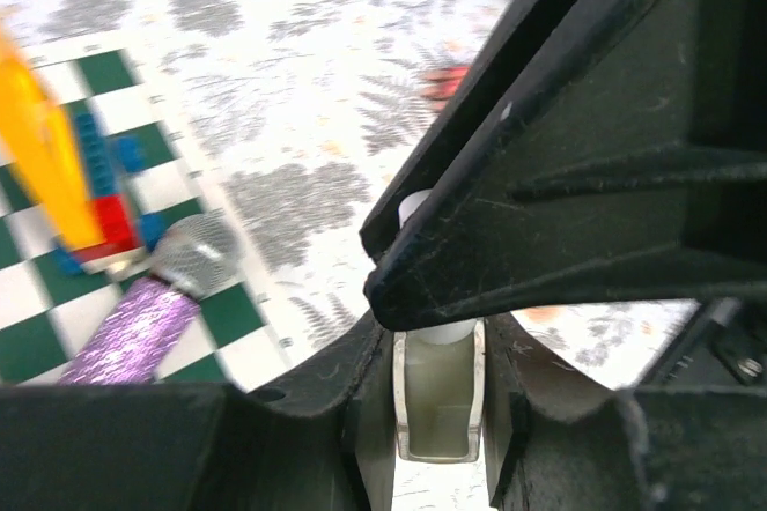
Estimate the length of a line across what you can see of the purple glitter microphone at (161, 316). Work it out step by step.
Real span: about 4.0 cm
Edges: (127, 291), (182, 332)
Span in pixels = sqrt((182 - 127)^2 + (332 - 291)^2) = 69 px
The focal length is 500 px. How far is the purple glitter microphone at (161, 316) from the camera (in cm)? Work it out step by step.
Depth = focal length * real span / span in pixels = 500 * 4.0 / 69 = 29.0 cm
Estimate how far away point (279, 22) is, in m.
0.46
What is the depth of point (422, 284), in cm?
9.0
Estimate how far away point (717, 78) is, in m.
0.08
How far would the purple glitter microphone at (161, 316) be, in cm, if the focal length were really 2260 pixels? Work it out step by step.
Depth = focal length * real span / span in pixels = 2260 * 4.0 / 69 = 131.0 cm
